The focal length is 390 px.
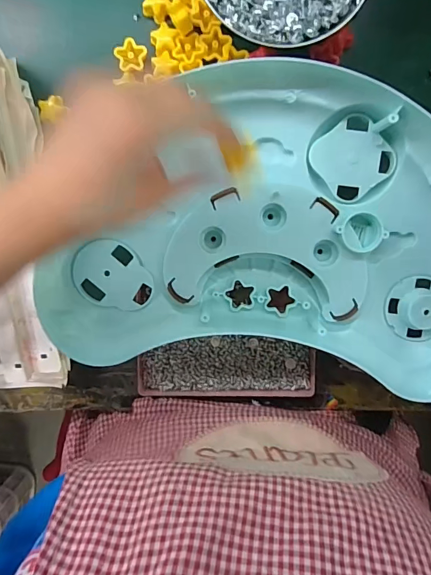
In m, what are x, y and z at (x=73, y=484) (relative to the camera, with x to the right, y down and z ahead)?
(-0.075, 0.104, 0.216)

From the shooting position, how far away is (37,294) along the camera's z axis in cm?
29.7

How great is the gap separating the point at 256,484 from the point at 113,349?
0.146m

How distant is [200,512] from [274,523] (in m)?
0.036

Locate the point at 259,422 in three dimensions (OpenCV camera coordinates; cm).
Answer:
(3.3, 10.2, 30.5)

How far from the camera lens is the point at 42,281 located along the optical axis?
0.995 feet

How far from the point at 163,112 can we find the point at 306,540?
8.27 inches

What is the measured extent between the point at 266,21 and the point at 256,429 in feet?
0.999

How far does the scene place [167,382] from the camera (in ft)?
1.212

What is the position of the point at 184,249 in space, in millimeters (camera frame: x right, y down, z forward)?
(-25, -31, 313)

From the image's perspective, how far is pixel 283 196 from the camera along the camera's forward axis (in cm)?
30.1

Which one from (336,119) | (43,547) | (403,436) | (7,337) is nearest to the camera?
(43,547)

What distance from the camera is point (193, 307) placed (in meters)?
0.317

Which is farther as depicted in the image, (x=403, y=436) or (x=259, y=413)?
(x=403, y=436)

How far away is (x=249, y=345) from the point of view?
36.8 centimetres

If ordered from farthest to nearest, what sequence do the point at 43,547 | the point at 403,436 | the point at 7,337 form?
1. the point at 403,436
2. the point at 7,337
3. the point at 43,547

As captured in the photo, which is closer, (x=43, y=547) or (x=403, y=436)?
(x=43, y=547)

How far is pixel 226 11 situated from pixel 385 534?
34.1cm

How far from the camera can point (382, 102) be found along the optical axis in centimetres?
27.2

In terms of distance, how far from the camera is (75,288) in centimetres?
31.5

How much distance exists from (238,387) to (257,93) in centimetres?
25.0

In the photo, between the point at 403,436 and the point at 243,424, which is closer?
the point at 243,424

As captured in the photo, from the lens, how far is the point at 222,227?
309 millimetres
